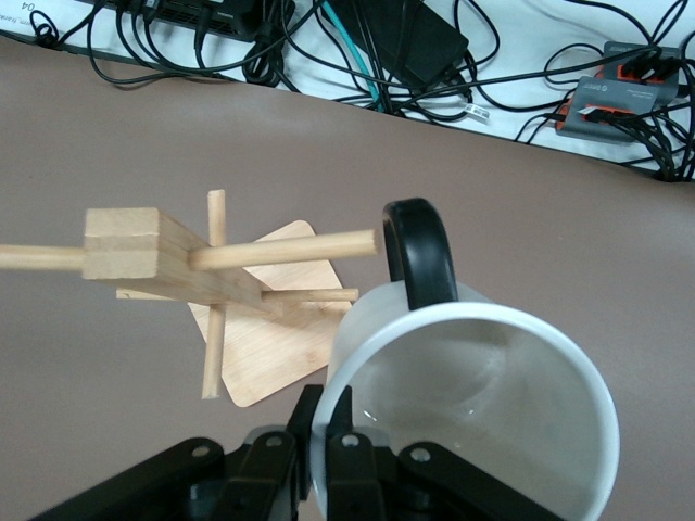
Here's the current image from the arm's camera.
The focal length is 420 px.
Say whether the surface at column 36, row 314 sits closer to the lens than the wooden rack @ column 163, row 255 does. no
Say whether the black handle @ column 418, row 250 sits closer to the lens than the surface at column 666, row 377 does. yes
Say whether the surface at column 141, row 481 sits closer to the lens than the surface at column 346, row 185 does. yes
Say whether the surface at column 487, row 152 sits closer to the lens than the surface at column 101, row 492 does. no
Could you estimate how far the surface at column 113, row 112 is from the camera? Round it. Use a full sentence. Seen from the camera, the surface at column 113, row 112 lies at a depth of 51 centimetres.
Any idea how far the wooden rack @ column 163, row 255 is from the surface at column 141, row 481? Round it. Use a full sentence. The estimated distance from the surface at column 141, row 481 to the wooden rack @ column 163, row 255 is 7 centimetres.
